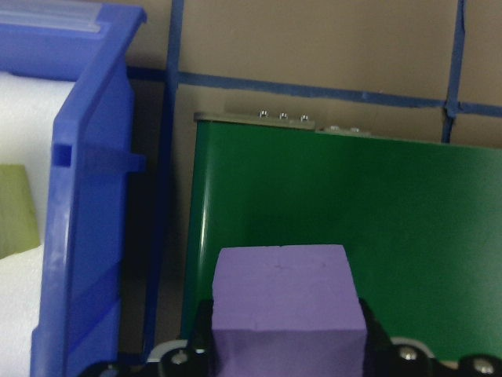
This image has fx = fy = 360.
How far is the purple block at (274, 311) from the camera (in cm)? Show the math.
Actual size ≈ 5.8 cm
Endpoints: (213, 311), (361, 311)
Size in the image = 361 - 213 = 148 px
Depth = focal length · actual size / size in the image = 360 · 5.8 / 148 = 14.1 cm
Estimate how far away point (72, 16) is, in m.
0.25
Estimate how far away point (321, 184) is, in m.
0.24
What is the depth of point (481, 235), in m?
0.25
